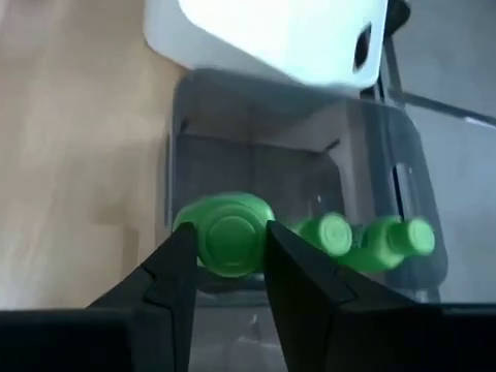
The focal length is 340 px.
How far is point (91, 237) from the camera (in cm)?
23.9
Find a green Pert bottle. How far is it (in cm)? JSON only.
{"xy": [326, 231], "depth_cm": 18.6}
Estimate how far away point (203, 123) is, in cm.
27.3
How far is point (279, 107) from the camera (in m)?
0.265
